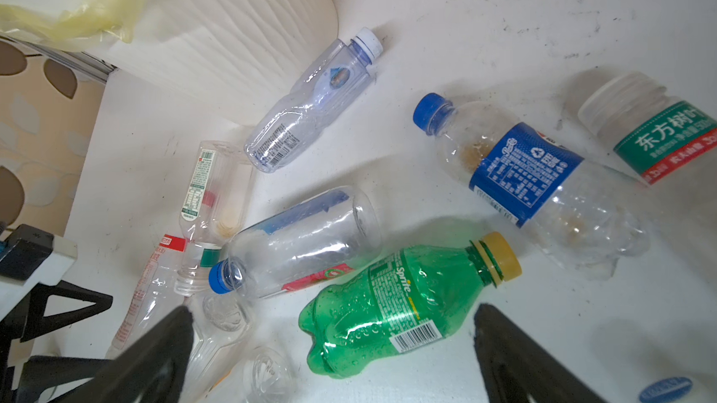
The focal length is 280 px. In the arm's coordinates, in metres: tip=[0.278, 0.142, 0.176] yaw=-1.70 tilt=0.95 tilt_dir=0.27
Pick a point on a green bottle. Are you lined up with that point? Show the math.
Green bottle: at (401, 307)
Going straight down, the gripper lands at: (413, 306)
Offset right in the picture ≈ -0.008 m
Offset up in the picture ≈ -0.001 m
Picture right, in the arm's axes = (cos(yaw), sin(yaw)) = (cos(-1.70), sin(-1.70)) = (-0.129, -0.992)
Picture up, in the arm's axes = (-sin(yaw), cos(yaw)) = (0.992, -0.129)
Move = offset right × picture right + offset up × picture up = -0.008 × (-0.129, -0.992) + (-0.001) × (0.992, -0.129) = (0.000, 0.008) m
Goal = tip + move = (0.278, 0.142) + (0.000, 0.008) = (0.278, 0.150) m
Length of the move = √(0.000² + 0.008²) = 0.008 m
Lined up (within 0.02 m)? 0.008 < 0.02, so yes
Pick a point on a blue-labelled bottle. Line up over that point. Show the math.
Blue-labelled bottle: at (569, 200)
Going straight down, the gripper lands at: (413, 306)
Offset right in the picture ≈ 0.096 m
Offset up in the picture ≈ 0.056 m
Picture right, in the arm's axes = (cos(yaw), sin(yaw)) = (cos(-1.70), sin(-1.70)) = (-0.129, -0.992)
Picture up, in the arm's axes = (-sin(yaw), cos(yaw)) = (0.992, -0.129)
Move = offset right × picture right + offset up × picture up = 0.096 × (-0.129, -0.992) + 0.056 × (0.992, -0.129) = (0.043, -0.102) m
Goal = tip + move = (0.278, 0.142) + (0.043, -0.102) = (0.321, 0.040) m
Length of the move = √(0.043² + (-0.102)²) = 0.111 m
Lined up before the move (within 0.02 m)? 0.111 ≥ 0.02, so no
